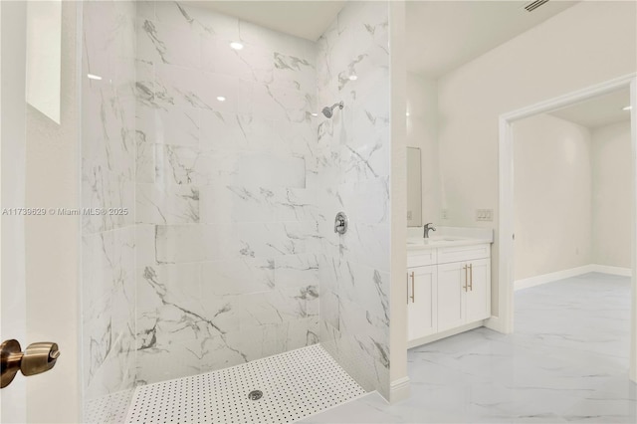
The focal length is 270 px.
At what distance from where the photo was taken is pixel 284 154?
220 cm

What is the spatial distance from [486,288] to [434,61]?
2.43m

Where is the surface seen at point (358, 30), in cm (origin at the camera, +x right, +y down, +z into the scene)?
(28, -125, 183)

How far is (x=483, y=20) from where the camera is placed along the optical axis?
2289 mm

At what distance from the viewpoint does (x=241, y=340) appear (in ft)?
6.66

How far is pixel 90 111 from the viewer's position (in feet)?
3.21

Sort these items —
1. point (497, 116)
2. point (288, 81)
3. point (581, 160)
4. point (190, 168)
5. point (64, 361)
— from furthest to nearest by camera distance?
point (581, 160) → point (497, 116) → point (288, 81) → point (190, 168) → point (64, 361)

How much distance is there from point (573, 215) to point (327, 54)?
535cm

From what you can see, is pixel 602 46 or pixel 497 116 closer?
pixel 602 46

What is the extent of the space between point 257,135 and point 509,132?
93.9 inches

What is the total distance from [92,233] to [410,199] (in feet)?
9.08

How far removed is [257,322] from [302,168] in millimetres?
1303

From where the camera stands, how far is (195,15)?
1.94 meters

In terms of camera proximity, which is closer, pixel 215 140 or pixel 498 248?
pixel 215 140

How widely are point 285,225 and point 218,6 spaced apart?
1.70 metres

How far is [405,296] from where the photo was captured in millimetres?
1598

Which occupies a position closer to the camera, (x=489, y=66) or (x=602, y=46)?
(x=602, y=46)

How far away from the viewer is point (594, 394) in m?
1.63

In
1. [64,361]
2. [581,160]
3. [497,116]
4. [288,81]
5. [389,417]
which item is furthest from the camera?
[581,160]

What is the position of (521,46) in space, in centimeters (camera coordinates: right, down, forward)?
(187, -153, 246)

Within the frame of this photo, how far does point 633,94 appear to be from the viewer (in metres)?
1.79

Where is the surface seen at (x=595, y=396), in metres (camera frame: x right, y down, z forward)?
(1.68, 1.12, 1.61)

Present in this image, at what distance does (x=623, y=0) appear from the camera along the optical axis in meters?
1.82
